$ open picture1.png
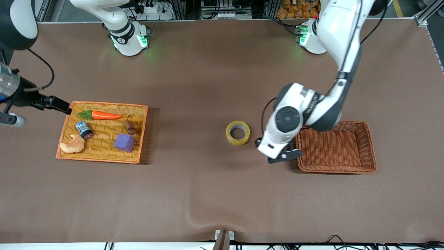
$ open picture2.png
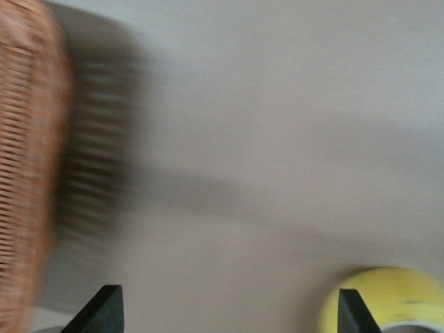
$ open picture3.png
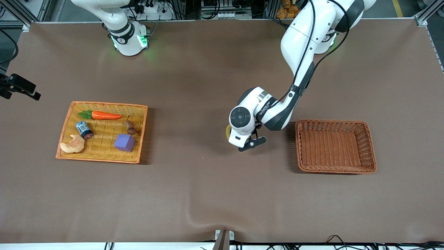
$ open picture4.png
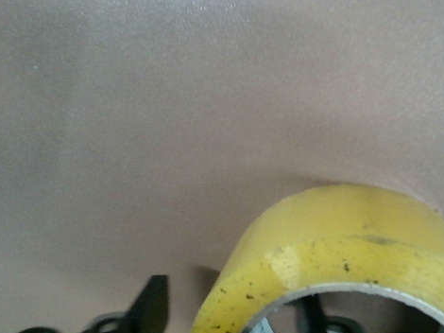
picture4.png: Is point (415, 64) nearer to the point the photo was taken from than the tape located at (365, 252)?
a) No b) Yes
a)
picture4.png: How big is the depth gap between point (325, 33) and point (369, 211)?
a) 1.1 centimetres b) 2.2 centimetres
b)
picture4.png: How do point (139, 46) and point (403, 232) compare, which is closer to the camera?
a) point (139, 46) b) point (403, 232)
b)
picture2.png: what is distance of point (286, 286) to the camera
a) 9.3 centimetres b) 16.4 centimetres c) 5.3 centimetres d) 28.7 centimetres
d)
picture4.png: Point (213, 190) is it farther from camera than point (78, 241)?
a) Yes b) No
b)
